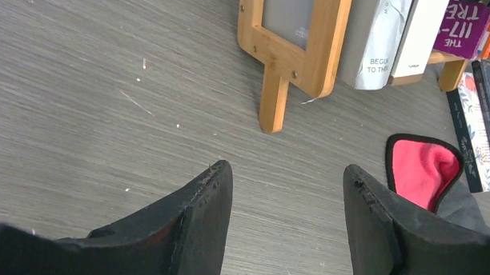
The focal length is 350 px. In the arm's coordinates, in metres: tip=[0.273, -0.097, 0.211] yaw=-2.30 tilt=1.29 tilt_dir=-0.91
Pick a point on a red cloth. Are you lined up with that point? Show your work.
Red cloth: at (423, 160)
Going straight down, the gripper lands at: (171, 217)
Error right in the picture ≈ 0.328 m
Error up in the picture ≈ 0.097 m
Picture right, in the arm's axes = (cos(yaw), sin(yaw)) = (cos(-2.30), sin(-2.30)) = (-0.666, -0.746)
Picture up, in the arm's axes = (-sin(yaw), cos(yaw)) = (0.746, -0.666)
Move = error right × picture right + error up × picture up = 0.328 × (-0.666, -0.746) + 0.097 × (0.746, -0.666) = (-0.146, -0.309) m
Target = tip + move = (0.273, -0.097) + (-0.146, -0.309) = (0.127, -0.406) m
Length of the move = √((-0.146)² + (-0.309)²) = 0.342 m
Lined up (within 0.02 m)? 0.342 ≥ 0.02, so no
